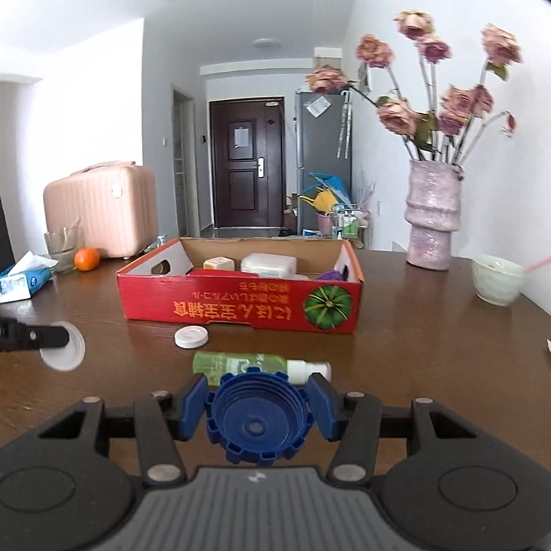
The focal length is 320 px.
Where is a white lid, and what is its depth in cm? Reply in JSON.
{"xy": [192, 338], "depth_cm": 37.4}
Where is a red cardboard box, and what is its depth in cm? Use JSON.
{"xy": [240, 307], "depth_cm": 40.2}
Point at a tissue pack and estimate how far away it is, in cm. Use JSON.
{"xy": [20, 280], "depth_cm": 52.1}
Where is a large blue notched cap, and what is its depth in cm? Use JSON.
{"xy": [260, 418], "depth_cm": 12.7}
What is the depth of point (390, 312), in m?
0.447
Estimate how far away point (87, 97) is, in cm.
238.2
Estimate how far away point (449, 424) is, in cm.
7.3
